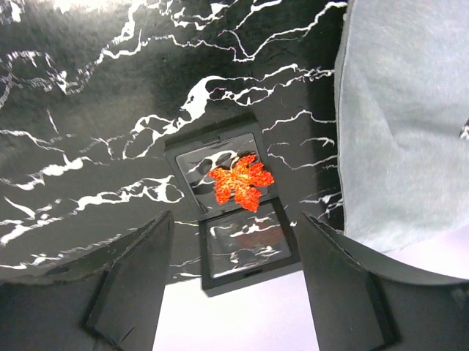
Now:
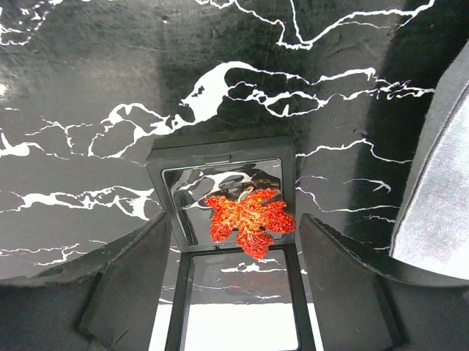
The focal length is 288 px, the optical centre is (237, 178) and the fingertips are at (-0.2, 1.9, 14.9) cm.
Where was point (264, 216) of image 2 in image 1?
[250, 176]
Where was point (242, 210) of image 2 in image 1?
[234, 175]
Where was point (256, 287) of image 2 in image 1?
[260, 245]
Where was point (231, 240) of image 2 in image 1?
[232, 202]
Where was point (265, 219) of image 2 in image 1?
[252, 177]
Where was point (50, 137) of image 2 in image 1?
[97, 150]
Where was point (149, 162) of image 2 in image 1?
[166, 152]
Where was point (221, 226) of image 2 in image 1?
[223, 189]
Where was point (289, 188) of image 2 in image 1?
[263, 153]
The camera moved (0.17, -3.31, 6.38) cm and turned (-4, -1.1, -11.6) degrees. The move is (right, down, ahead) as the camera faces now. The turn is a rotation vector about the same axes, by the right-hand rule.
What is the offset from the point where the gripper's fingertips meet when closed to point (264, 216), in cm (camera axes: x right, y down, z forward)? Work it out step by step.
Match in image 1: (250, 176)
Lens distortion: small
Corrected for the turn = (250, 176) rotated by (4, 1.1, 11.6) degrees = (258, 159)
Disparity in y = 159 - 216 = -57 px
Pixels from centre = 159 - 178 = -19 px
Depth = (focal length × move down - pixels from centre × move ahead) / disparity = (288 × (-3.31) - (-19) × 6.38) / (-57) = (-953.28 - (-121.22)) / (-57) = -832.06 / (-57) = 14.6 cm
Right of the camera = (x - centre x) × depth / focal length = (264 - 237) × 14.6 / 288 = 1.4 cm
Down from the camera = (y - centre y) × depth / focal length = (216 - 178) × 14.6 / 288 = 1.9 cm
From the fingertips = (right, down, depth) - fingertips = (1.4, 1.9, 14.6) - (-0.2, 1.9, 14.9) = (1.6, 0.0, -0.3) cm
If I closed now, would that point be between the fingertips? yes
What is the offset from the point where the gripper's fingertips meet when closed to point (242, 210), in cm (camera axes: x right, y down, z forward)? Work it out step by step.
Match in image 1: (234, 175)
Lens distortion: small
Corrected for the turn = (234, 175) rotated by (4, 1.1, 11.6) degrees = (242, 155)
Disparity in y = 155 - 210 = -55 px
Pixels from centre = 155 - 178 = -23 px
Depth = (focal length × move down - pixels from centre × move ahead) / disparity = (288 × (-3.31) - (-23) × 6.38) / (-55) = (-953.28 - (-146.74)) / (-55) = -806.54 / (-55) = 14.7 cm
Right of the camera = (x - centre x) × depth / focal length = (242 - 237) × 14.7 / 288 = 0.3 cm
Down from the camera = (y - centre y) × depth / focal length = (210 - 178) × 14.7 / 288 = 1.6 cm
From the fingertips = (right, down, depth) - fingertips = (0.3, 1.6, 14.7) - (-0.2, 1.9, 14.9) = (0.5, -0.3, -0.2) cm
If I closed now, would that point be between the fingertips? yes
